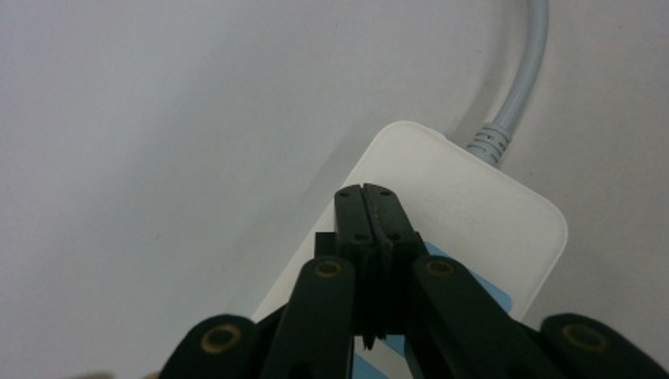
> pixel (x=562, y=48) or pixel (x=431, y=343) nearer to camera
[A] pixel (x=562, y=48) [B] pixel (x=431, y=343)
B
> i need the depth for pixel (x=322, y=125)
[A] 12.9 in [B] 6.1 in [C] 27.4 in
B
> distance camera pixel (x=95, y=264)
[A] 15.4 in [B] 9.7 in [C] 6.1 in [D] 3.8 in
C
